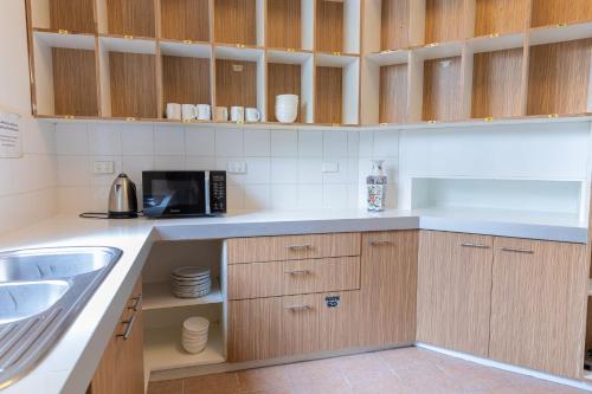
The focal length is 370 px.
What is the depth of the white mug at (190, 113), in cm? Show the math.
Edge pixels: (188, 103), (188, 121)
Actual size: about 10.0 cm
Size in the image = 121 - 103 = 18 px
Distance from the camera = focal length * actual size / size in the image = 370 * 10.0 / 18 = 205.6 cm
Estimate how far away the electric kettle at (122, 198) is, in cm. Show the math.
Edge pixels: (122, 172), (122, 218)
Actual size: about 24.6 cm
Size in the image = 218 - 172 = 46 px
Distance from the camera = focal length * actual size / size in the image = 370 * 24.6 / 46 = 197.9 cm
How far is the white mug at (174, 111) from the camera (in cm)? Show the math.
Edge pixels: (173, 102), (173, 120)
Actual size: about 9.8 cm
Size in the image = 120 - 102 = 18 px
Distance from the camera = focal length * actual size / size in the image = 370 * 9.8 / 18 = 201.4 cm
